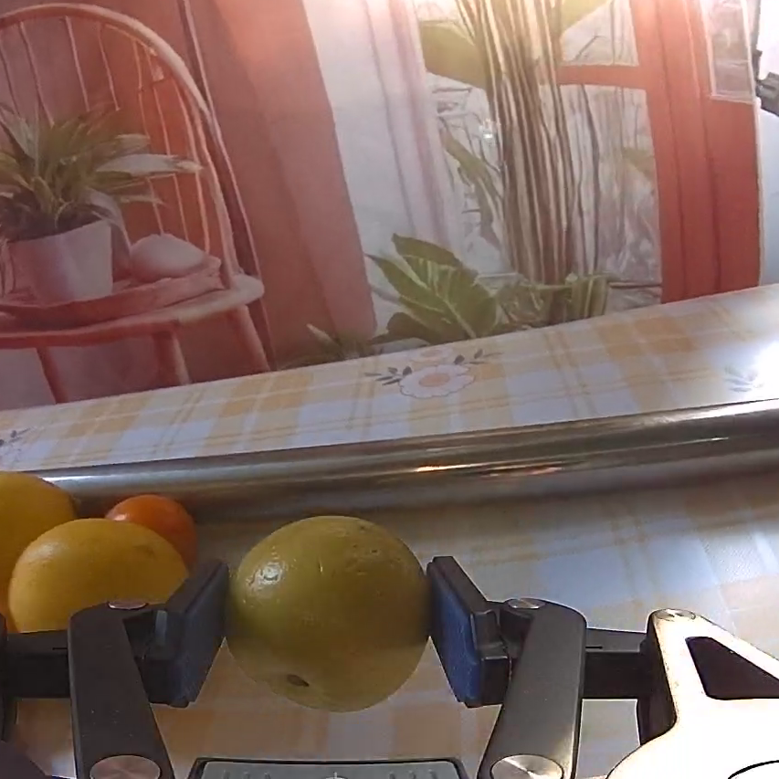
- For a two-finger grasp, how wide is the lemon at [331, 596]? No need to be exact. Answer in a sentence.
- The physical width of the lemon at [331, 596] comes out to 39 mm.
